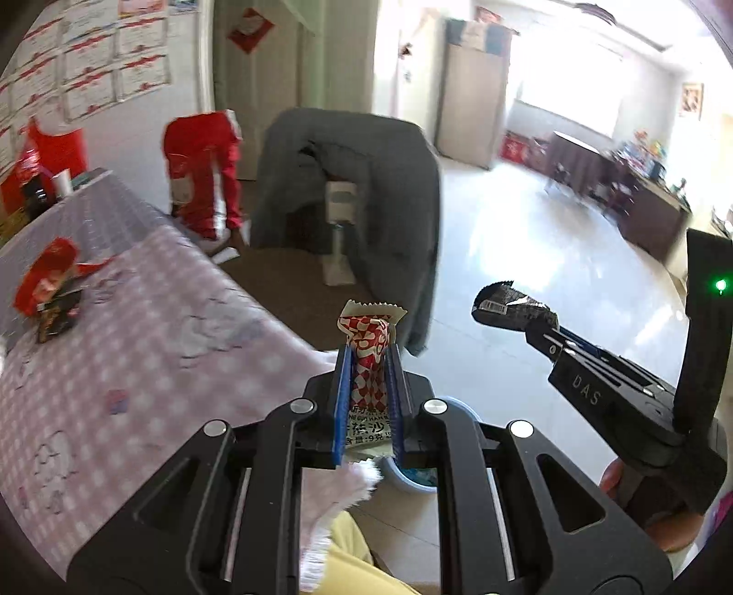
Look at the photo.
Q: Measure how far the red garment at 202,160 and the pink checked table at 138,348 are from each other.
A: 760 mm
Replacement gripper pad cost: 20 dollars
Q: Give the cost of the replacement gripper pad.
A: 20 dollars
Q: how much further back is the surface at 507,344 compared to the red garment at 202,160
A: 366 mm
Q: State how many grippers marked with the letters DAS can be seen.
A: One
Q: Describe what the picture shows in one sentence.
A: A black gripper holds a wrapper beside a table with a checked cloth, in a home with a tiled floor, while another gripper marked DAS holds a dark wrapper on the right.
